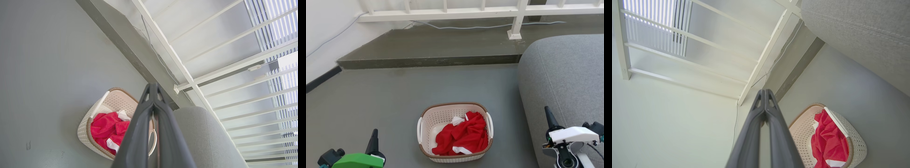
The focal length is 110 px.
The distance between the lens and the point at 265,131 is 109.8 cm.
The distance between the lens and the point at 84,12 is 65.2 cm.
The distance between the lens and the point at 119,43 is 73.4 cm.
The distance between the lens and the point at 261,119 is 104.8 cm.
